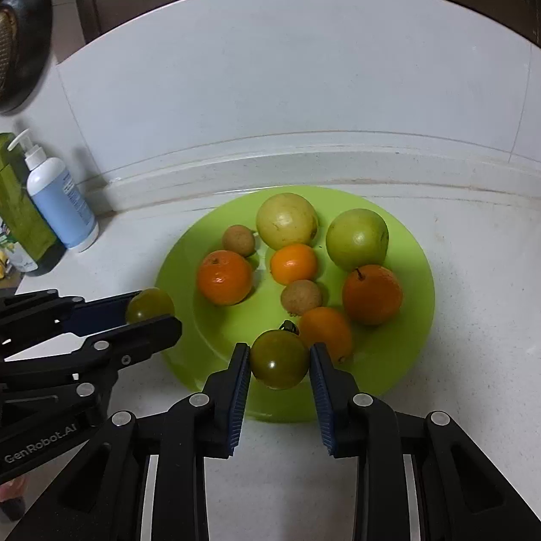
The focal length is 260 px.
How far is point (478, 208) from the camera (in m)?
0.25
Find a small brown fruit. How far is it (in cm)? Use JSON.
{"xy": [301, 296], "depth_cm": 17.2}
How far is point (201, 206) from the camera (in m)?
0.30
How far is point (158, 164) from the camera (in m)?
0.29
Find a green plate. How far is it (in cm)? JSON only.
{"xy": [386, 351], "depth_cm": 15.3}
